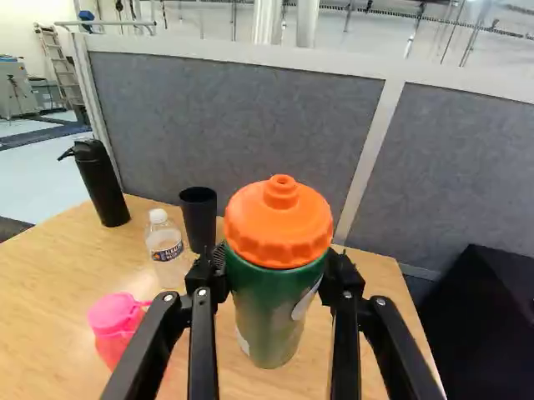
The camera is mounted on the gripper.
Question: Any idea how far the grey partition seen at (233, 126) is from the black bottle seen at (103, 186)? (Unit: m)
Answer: roughly 0.389 meters

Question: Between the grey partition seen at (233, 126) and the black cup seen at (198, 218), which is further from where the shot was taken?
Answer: The grey partition is deeper.

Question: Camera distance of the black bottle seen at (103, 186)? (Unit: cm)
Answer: The black bottle seen at (103, 186) sits about 53.2 centimeters away.

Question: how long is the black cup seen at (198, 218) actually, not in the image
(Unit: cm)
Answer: Somewhere around 17.7 centimeters.

